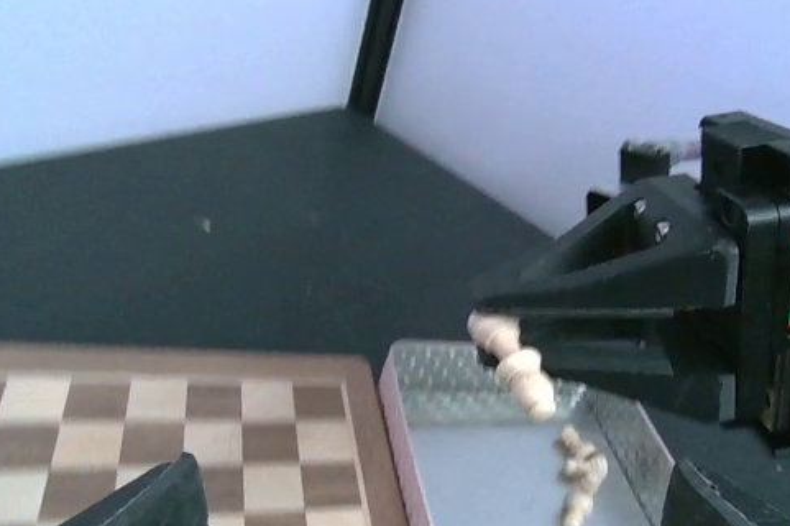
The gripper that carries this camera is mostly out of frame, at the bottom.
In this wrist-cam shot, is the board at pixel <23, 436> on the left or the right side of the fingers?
Compared with the jaws, the board at pixel <23, 436> is off to the left.

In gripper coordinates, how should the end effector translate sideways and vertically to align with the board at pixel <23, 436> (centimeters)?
The sideways and vertical offset from the gripper's axis to the board at pixel <23, 436> is 20.7cm left and 13.6cm down.

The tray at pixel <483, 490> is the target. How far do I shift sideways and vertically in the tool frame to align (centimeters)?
Aligning the claw with the tray at pixel <483, 490> in the gripper's frame takes 2.7cm right and 21.7cm down.

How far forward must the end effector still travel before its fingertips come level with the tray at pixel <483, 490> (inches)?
The forward distance from the fingertips along the gripper's axis to the tray at pixel <483, 490> is 9.1in.

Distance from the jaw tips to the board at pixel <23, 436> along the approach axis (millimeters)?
The approach depth from the fingertips to the board at pixel <23, 436> is about 178mm.

